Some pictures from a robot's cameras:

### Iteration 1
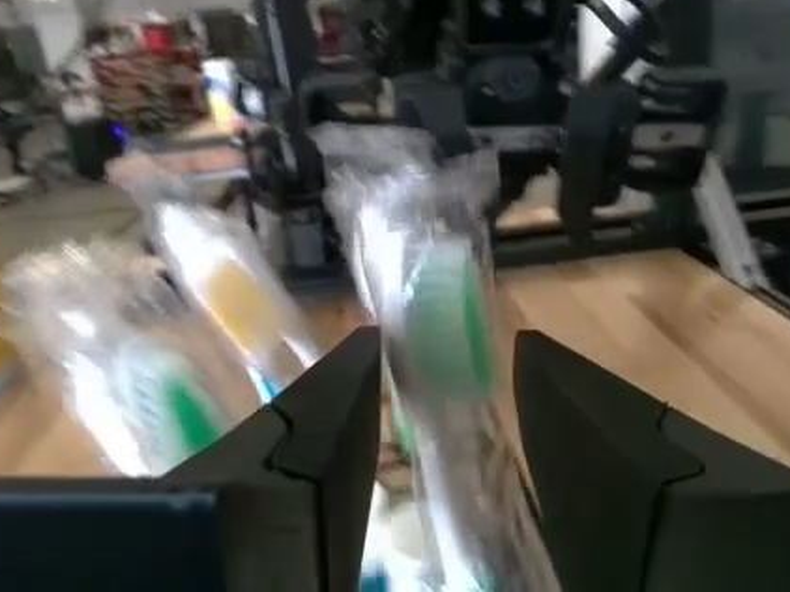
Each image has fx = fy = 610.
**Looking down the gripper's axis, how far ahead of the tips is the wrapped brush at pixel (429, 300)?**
11 mm

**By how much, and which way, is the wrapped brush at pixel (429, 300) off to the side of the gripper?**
left 4 mm


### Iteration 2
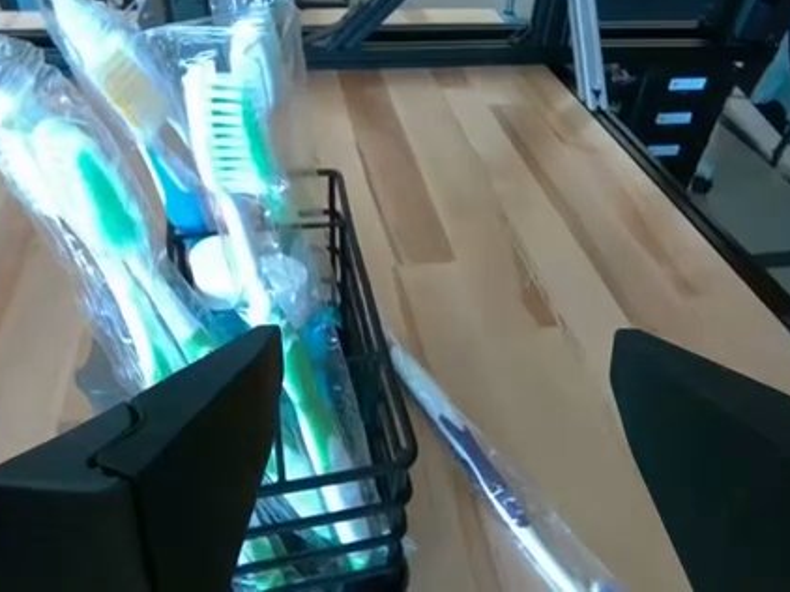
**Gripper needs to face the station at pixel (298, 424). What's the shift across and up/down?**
left 41 mm, down 58 mm


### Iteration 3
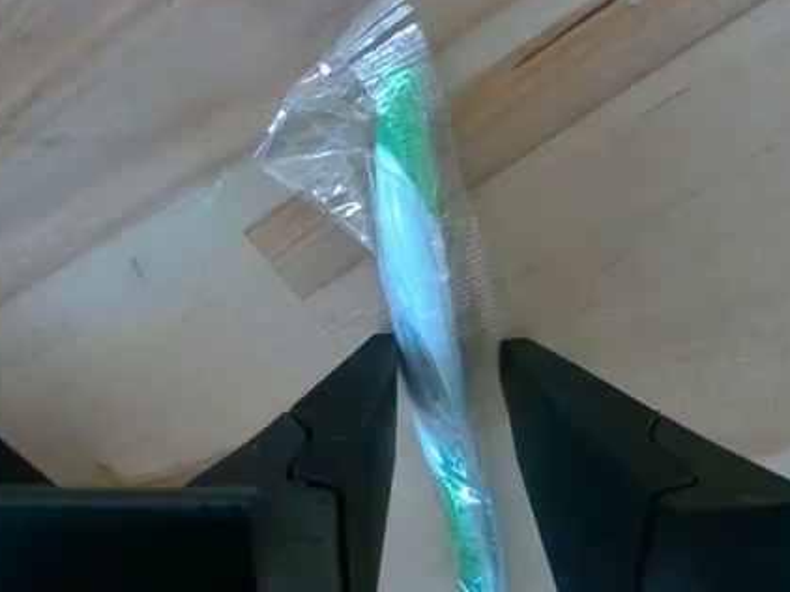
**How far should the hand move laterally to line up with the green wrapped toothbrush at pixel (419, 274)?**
left 6 mm


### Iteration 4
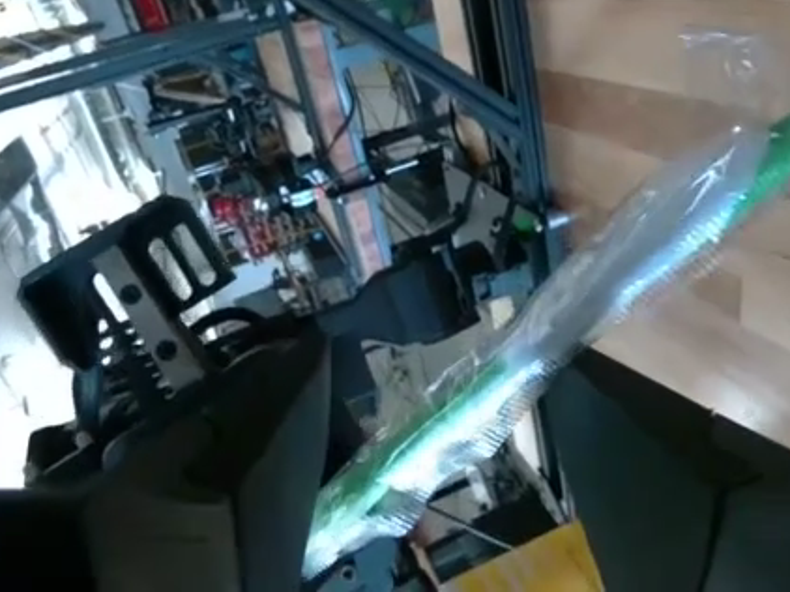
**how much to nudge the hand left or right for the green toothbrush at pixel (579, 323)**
right 18 mm

